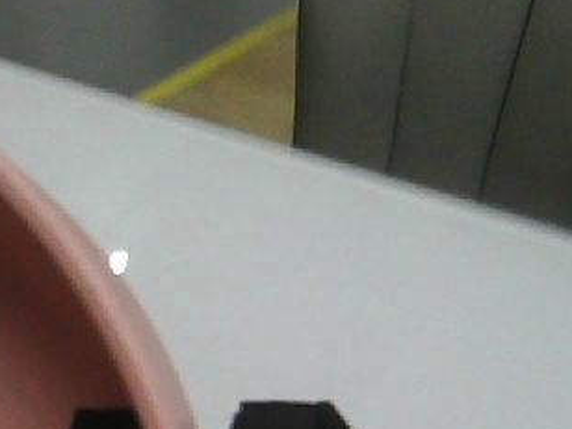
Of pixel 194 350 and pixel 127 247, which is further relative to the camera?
pixel 127 247

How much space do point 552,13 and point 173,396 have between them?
1.03 meters

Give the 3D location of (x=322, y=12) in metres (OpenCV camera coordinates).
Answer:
(0.039, -0.226, 1.035)

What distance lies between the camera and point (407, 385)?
48.7 centimetres

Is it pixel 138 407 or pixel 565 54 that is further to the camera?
pixel 565 54

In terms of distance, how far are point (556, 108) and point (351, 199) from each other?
48.7 centimetres

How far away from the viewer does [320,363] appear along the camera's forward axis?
1.631 ft

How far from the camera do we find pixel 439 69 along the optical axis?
1096 mm

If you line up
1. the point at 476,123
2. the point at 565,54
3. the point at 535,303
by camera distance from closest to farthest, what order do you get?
the point at 535,303 → the point at 565,54 → the point at 476,123

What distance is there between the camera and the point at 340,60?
106.5cm

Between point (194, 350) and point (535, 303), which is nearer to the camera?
point (194, 350)

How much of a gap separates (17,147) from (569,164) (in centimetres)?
63.9

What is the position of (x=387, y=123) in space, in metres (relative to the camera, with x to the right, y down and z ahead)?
(0.121, -0.110, 1.128)

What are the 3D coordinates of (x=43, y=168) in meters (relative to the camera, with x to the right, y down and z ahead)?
(-0.176, -0.034, 0.651)

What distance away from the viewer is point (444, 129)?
112.2cm

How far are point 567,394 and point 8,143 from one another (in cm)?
42.3

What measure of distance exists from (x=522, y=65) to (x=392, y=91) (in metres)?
0.14

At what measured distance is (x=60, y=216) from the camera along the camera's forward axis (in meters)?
0.09

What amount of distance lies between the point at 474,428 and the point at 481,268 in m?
0.15

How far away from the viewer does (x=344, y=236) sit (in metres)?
0.61

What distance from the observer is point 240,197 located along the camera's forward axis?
0.64 m

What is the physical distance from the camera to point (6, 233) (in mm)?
118

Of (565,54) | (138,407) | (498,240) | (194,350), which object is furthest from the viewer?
(565,54)
